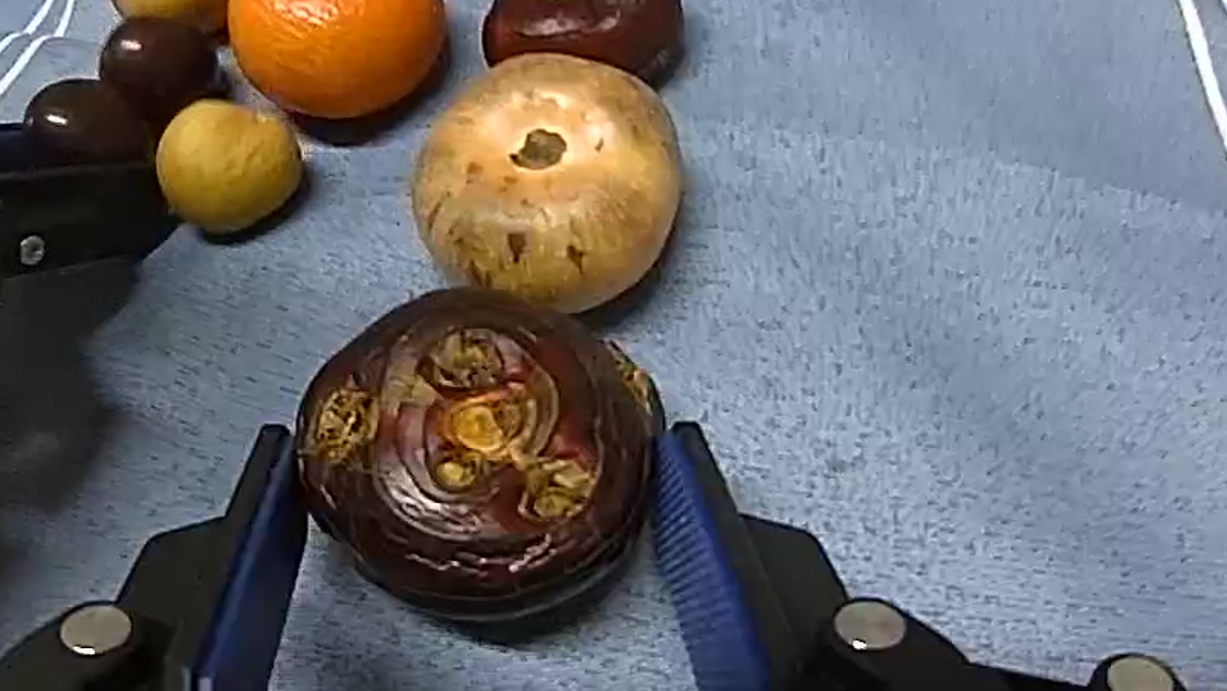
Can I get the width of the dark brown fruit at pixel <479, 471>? About 4.5 cm.
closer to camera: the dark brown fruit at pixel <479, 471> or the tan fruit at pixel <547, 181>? The dark brown fruit.
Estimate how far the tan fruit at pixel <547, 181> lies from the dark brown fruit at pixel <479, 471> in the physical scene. About 5.0 cm.
